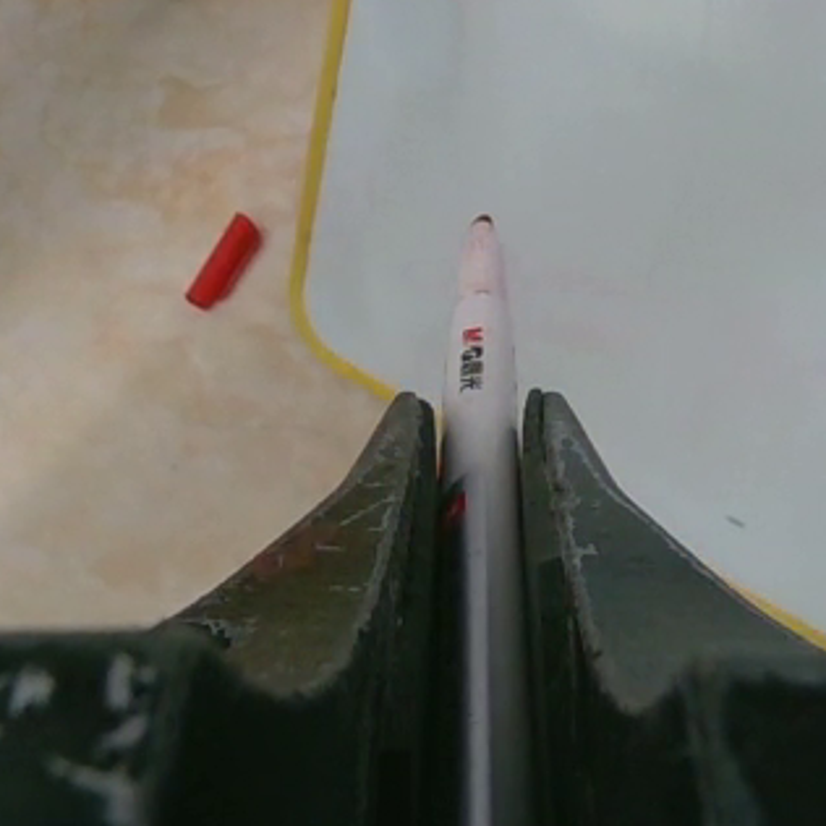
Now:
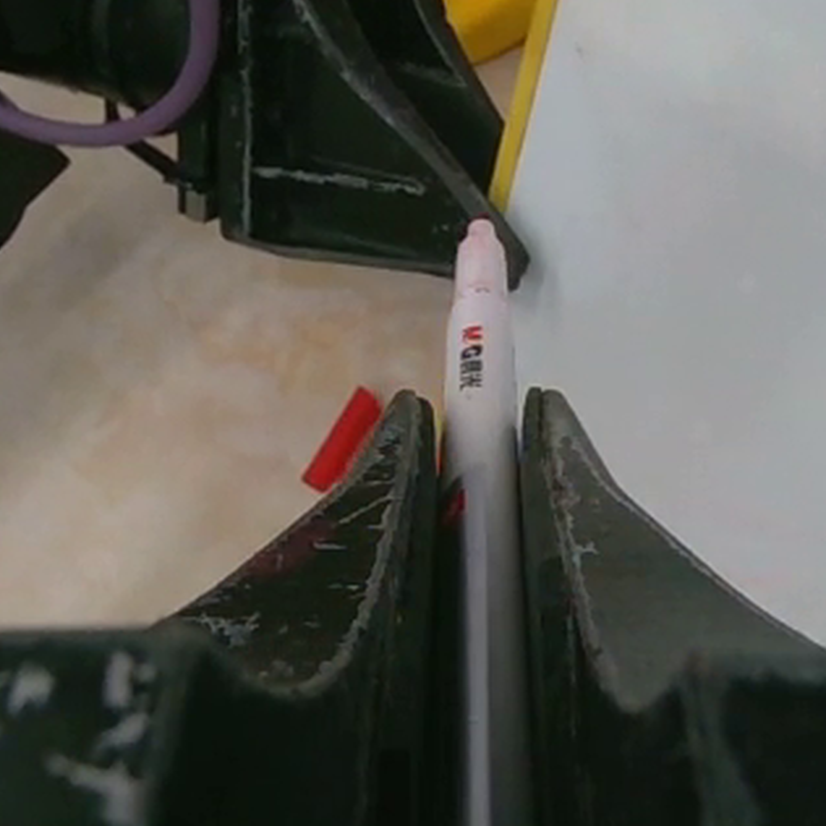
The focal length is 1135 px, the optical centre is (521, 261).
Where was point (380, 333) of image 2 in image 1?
[258, 166]
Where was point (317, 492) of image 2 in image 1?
[201, 309]
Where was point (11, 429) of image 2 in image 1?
out of view
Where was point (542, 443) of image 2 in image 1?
on the gripper
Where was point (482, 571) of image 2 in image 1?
on the gripper
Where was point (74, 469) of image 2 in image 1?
out of view
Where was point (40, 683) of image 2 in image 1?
on the gripper
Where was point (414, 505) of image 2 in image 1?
on the gripper
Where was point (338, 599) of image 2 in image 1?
on the gripper
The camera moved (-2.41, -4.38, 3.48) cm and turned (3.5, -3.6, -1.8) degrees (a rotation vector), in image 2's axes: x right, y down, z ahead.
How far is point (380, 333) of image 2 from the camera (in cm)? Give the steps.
Match in image 1: (258, 166)
Lens distortion: small
Corrected for the turn = (258, 166) rotated by (-3.5, 3.6, 1.8) degrees = (335, 229)
Shift in y = 229 - 333 = -104 px
Pixels from centre = 229 - 261 = -32 px
Depth = (focal length · move down - pixels from centre · move ahead) / shift = (1135 · (-4.38) - (-32) · 3.48) / (-104) = (-4971.3 - (-111.36)) / (-104) = -4859.94 / (-104) = 46.7 cm
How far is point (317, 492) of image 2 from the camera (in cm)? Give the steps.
Match in image 1: (201, 309)
Lens distortion: small
Corrected for the turn = (201, 309) rotated by (-3.5, 3.6, 1.8) degrees = (273, 369)
Shift in y = 369 - 492 = -123 px
Pixels from centre = 369 - 261 = 108 px
Depth = (focal length · move down - pixels from centre · move ahead) / shift = (1135 · (-4.38) - 108 · 3.48) / (-123) = (-4971.3 - 375.84) / (-123) = -5347.14 / (-123) = 43.5 cm
